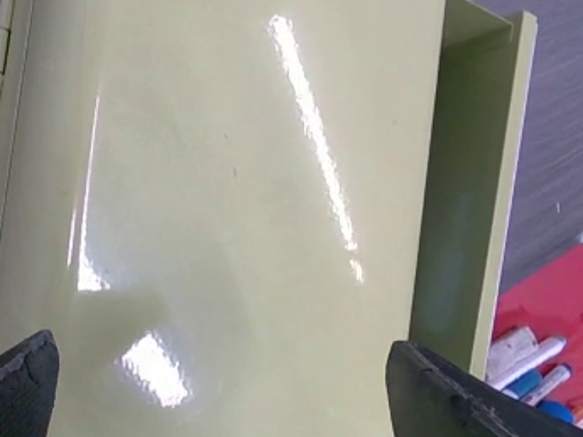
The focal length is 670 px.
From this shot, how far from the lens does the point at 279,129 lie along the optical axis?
0.671 ft

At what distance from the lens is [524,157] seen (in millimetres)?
540

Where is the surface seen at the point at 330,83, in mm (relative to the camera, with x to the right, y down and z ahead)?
(12, -43, 217)

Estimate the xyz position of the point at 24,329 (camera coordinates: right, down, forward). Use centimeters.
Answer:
(-6.8, 2.8, 16.3)

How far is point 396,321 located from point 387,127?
68mm

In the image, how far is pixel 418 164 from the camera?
0.244m

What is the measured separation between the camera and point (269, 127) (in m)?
0.202

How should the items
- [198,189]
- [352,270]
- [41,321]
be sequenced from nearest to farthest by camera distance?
[41,321]
[198,189]
[352,270]

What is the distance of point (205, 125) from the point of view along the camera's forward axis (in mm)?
189

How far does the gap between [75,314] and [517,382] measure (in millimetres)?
410

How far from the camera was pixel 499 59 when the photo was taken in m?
0.349

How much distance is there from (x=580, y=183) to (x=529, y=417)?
521mm

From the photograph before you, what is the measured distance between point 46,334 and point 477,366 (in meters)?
0.245

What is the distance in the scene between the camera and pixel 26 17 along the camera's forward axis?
0.177m

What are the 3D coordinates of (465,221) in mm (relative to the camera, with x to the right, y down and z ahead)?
(89, 2, 350)

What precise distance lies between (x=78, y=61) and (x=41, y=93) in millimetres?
13

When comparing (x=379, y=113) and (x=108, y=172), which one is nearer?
(x=108, y=172)

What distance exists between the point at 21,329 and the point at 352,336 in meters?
0.107

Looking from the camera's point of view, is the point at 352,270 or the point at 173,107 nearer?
the point at 173,107

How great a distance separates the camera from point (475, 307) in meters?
0.335

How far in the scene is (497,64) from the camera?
13.76 inches

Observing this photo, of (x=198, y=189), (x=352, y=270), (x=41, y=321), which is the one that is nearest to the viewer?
(x=41, y=321)

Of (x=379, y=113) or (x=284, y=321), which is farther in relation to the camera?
(x=379, y=113)
